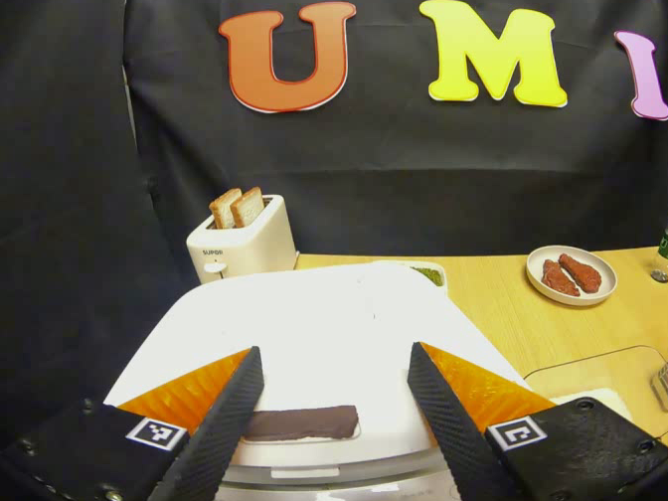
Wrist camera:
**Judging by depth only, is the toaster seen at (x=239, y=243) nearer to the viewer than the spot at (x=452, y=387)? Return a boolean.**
false

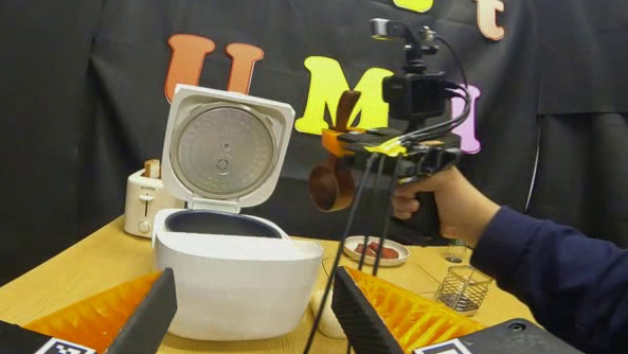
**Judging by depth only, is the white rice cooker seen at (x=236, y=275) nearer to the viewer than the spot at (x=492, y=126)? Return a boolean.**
true

